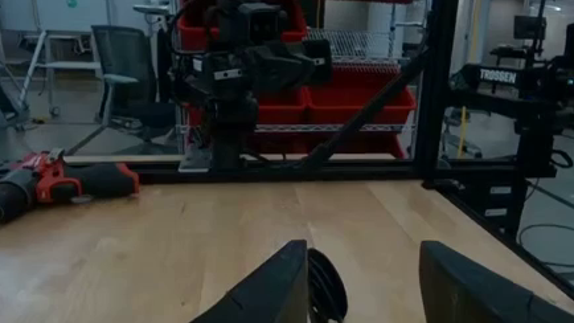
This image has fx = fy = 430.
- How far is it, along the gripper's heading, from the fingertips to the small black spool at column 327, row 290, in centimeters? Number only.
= 22.3
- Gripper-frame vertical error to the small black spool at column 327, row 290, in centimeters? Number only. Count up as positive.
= -15.7
